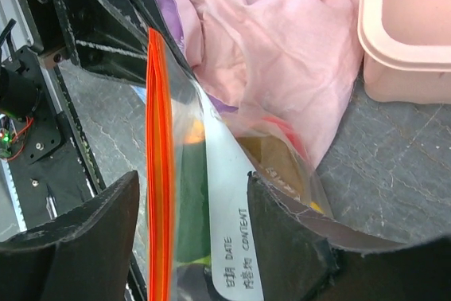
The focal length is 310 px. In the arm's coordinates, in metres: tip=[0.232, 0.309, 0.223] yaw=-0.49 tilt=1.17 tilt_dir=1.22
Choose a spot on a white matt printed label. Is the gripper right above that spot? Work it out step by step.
White matt printed label: at (236, 276)
Spot straight below the gripper: (207, 181)
Offset right in the image: about 0.011 m
Offset up in the image: about -0.052 m
Image right, in the arm's axes = (cos(yaw), sin(yaw)) = (cos(-0.49), sin(-0.49)) = (0.882, -0.471)
Image up, in the arm's axes = (-sin(yaw), cos(yaw)) = (0.471, 0.882)
Move = offset right * image right + offset up * image up = 0.011 * (0.882, -0.471) + (-0.052) * (0.471, 0.882) = (-0.015, -0.051) m
New position = tip + move = (0.232, 0.309) + (-0.015, -0.051) = (0.217, 0.258) m
Length of the move = sqrt((-0.015)^2 + (-0.051)^2) = 0.053 m
Lined up (within 0.02 m)? 0.053 >= 0.02, so no
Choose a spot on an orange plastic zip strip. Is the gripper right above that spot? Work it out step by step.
Orange plastic zip strip: at (158, 125)
Spot straight below the gripper: (207, 181)
Offset right in the image: about -0.015 m
Offset up in the image: about 0.025 m
Image right, in the arm's axes = (cos(yaw), sin(yaw)) = (cos(-0.49), sin(-0.49)) = (0.882, -0.471)
Image up, in the arm's axes = (-sin(yaw), cos(yaw)) = (0.471, 0.882)
Move = offset right * image right + offset up * image up = -0.015 * (0.882, -0.471) + 0.025 * (0.471, 0.882) = (-0.001, 0.029) m
New position = tip + move = (0.232, 0.309) + (-0.001, 0.029) = (0.231, 0.338) m
Length of the move = sqrt((-0.001)^2 + 0.029^2) = 0.029 m
Lined up (within 0.02 m)? 0.029 >= 0.02, so no
